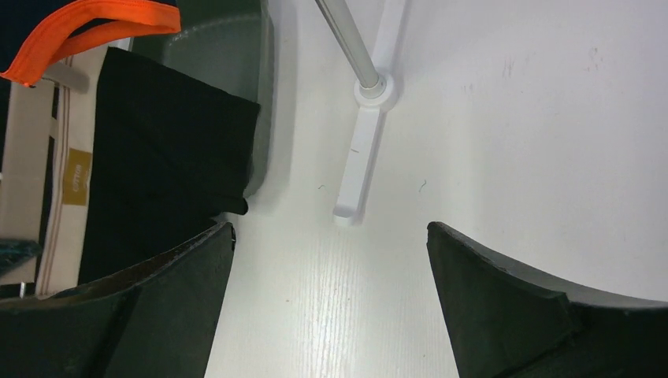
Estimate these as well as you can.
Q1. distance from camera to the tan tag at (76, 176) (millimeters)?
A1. 343 mm.

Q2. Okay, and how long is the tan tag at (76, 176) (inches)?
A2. 2.2 in.

